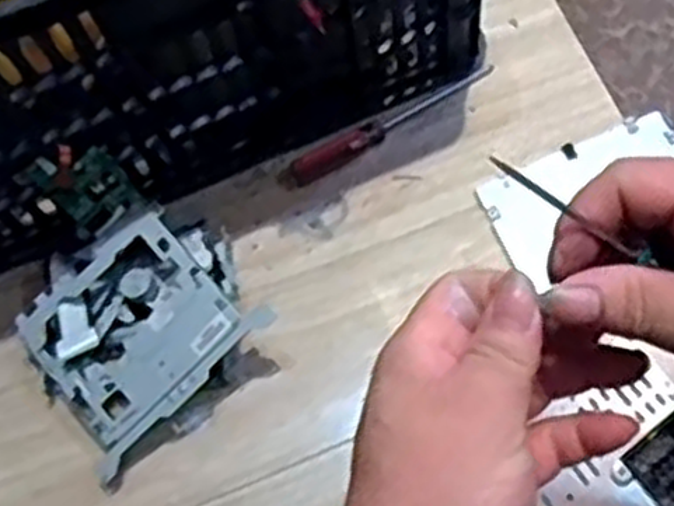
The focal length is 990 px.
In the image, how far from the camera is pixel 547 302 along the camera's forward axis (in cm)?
31.9

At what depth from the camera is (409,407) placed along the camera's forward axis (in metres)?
0.295

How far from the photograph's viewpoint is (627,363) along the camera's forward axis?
347 millimetres

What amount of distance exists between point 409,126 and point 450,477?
60.4 cm

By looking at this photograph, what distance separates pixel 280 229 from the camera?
0.839m

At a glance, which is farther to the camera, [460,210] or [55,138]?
[460,210]

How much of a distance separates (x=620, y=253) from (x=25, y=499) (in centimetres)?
60.1

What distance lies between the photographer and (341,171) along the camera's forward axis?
84.9cm

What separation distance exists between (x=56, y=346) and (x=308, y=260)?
0.206 meters

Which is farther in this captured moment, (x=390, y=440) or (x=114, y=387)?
(x=114, y=387)

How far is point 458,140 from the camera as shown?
2.795 ft

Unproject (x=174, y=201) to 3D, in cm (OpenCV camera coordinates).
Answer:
(-13.6, -4.4, 85.9)

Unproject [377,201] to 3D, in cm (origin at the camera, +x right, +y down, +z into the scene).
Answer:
(3.5, -4.4, 84.0)

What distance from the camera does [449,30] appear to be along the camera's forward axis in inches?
32.11

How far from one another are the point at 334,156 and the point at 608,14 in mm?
287

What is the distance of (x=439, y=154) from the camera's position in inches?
33.42

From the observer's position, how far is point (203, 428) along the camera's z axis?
2.554ft

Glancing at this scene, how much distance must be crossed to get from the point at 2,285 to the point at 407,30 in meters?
0.397

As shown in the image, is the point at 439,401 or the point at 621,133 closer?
the point at 439,401

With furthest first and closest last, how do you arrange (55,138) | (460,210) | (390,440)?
(460,210) > (55,138) > (390,440)

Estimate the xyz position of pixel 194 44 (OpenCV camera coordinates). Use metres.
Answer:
(-0.100, -0.147, 0.713)

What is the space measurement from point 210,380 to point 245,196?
0.579 ft

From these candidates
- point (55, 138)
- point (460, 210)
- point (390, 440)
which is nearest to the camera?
point (390, 440)
